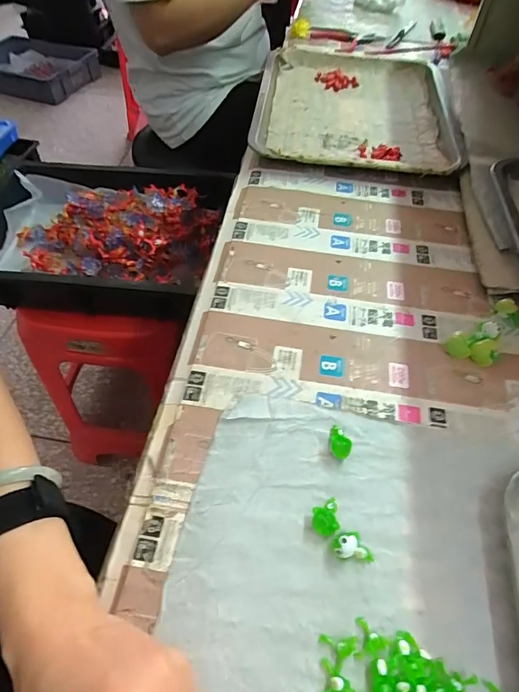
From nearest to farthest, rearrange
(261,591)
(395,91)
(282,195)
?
(261,591)
(282,195)
(395,91)

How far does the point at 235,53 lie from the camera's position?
2.912 feet

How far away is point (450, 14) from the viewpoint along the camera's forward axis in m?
0.866

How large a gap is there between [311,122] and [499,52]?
331 millimetres

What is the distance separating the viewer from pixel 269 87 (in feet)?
2.006

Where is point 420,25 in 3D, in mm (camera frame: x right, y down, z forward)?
(314, -626, 830)

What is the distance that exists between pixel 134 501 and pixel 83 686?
0.382 feet

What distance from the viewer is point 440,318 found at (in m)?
0.384

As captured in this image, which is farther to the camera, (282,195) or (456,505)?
(282,195)

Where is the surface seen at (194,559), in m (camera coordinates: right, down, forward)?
(-0.040, 0.132, 0.262)

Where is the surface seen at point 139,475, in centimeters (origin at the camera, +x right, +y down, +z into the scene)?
(-8.4, 9.2, 30.0)

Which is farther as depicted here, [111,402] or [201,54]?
[111,402]

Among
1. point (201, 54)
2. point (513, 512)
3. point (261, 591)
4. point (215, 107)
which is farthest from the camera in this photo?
point (215, 107)

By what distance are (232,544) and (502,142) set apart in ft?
1.799

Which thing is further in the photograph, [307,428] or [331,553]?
[307,428]

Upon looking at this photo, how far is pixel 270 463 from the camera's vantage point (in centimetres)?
30.1

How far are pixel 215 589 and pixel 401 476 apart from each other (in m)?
0.143

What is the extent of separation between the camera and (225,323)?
376 mm

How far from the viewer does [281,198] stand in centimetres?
47.7

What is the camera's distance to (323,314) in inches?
15.09

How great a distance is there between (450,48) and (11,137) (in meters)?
2.020

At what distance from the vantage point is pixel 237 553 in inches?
10.44

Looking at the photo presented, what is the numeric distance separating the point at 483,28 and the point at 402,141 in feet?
0.958
